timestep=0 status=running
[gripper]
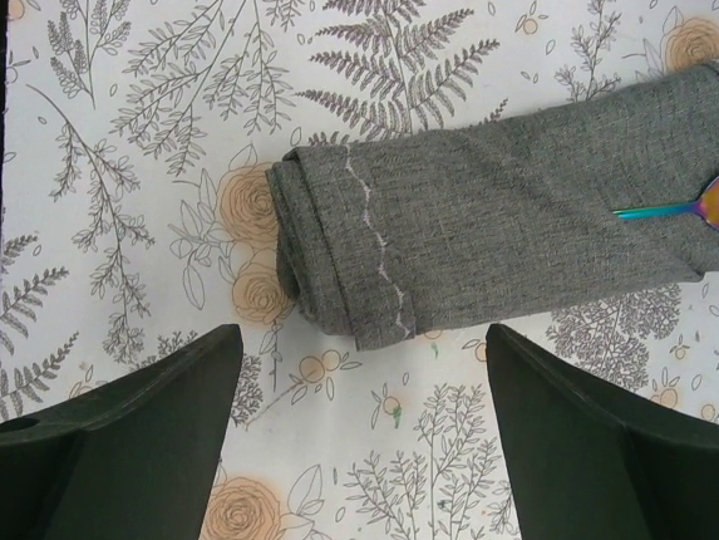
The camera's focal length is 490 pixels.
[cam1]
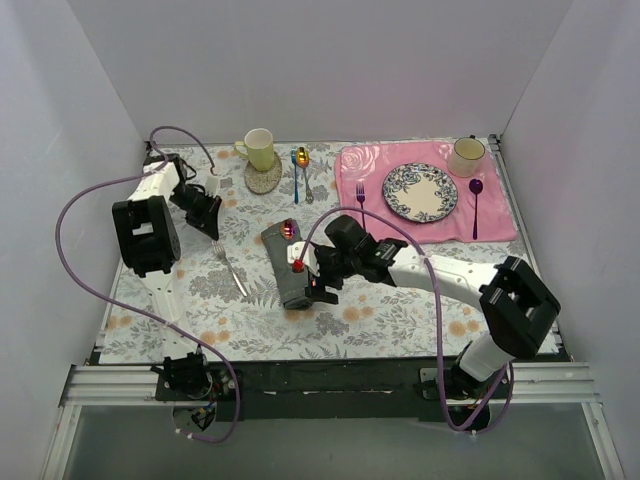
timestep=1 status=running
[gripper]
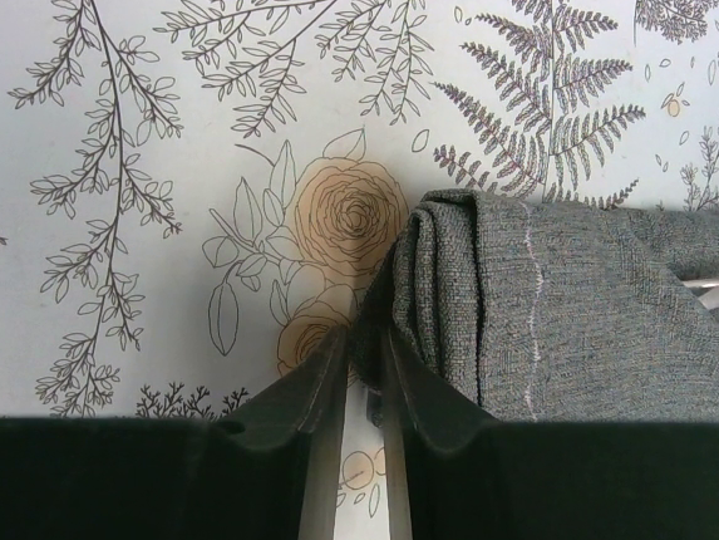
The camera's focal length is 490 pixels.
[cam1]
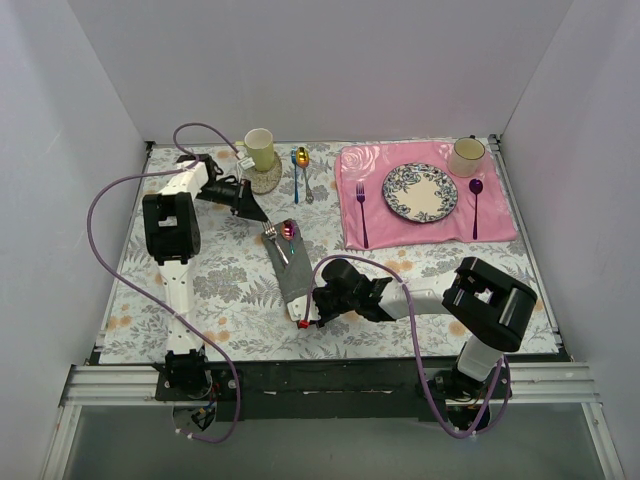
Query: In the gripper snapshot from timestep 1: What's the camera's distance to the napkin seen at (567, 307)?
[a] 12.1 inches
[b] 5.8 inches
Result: [b] 5.8 inches
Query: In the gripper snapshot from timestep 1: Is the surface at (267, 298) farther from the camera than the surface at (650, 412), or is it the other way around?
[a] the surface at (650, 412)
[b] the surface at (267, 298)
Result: [a] the surface at (650, 412)
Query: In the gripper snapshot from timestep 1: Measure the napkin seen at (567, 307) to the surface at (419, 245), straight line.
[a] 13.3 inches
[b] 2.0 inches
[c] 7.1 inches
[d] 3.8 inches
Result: [b] 2.0 inches
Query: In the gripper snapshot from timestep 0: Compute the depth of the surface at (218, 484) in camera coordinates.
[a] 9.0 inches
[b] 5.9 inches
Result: [a] 9.0 inches
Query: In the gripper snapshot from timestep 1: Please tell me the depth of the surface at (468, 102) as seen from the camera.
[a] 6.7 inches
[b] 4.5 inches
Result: [a] 6.7 inches
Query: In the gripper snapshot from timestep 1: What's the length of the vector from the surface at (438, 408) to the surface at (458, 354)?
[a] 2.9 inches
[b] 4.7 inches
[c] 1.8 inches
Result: [c] 1.8 inches
